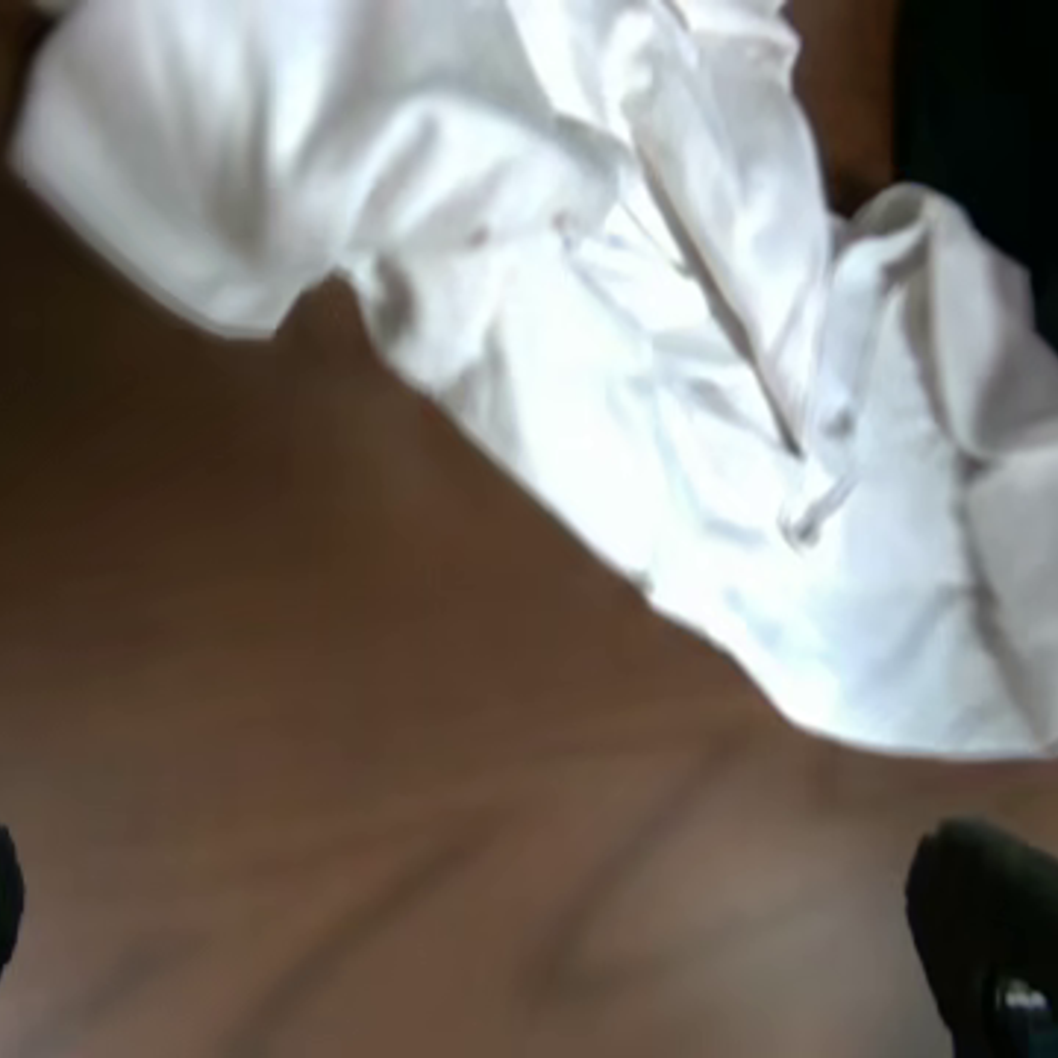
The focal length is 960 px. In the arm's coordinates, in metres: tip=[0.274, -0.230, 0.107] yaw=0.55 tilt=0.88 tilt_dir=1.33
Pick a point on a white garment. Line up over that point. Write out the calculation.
White garment: at (965, 545)
Where the gripper would land: (65, 755)
Offset right in the picture ≈ 0.349 m
Offset up in the picture ≈ 0.064 m
Picture right, in the arm's axes = (cos(yaw), sin(yaw)) = (cos(0.55), sin(0.55)) = (0.853, 0.523)
Picture up, in the arm's axes = (-sin(yaw), cos(yaw)) = (-0.523, 0.853)
Move = offset right × picture right + offset up × picture up = 0.349 × (0.853, 0.523) + 0.064 × (-0.523, 0.853) = (0.264, 0.237) m
Target = tip + move = (0.274, -0.230) + (0.264, 0.237) = (0.538, 0.007) m
Distance to move = √(0.264² + 0.237²) = 0.355 m
Lined up to begin with (within 0.02 m)? 0.355 ≥ 0.02, so no
